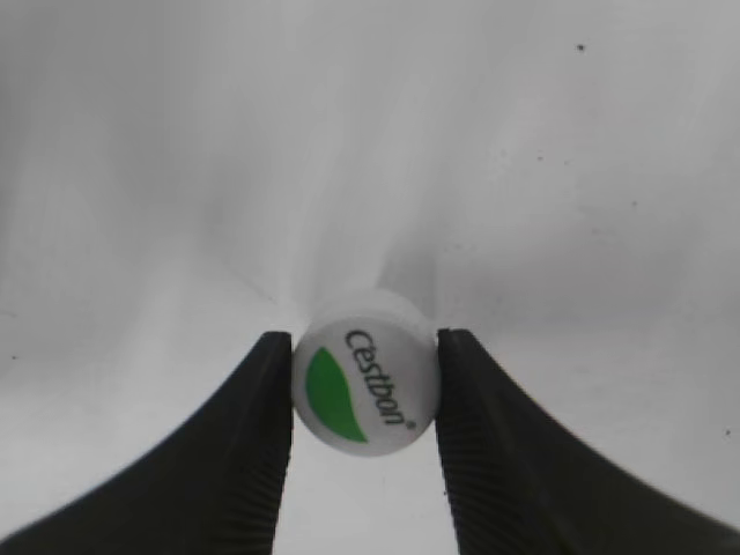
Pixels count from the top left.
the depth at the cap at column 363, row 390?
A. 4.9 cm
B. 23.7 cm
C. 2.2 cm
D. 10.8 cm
D
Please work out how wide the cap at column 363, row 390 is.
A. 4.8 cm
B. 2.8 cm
B
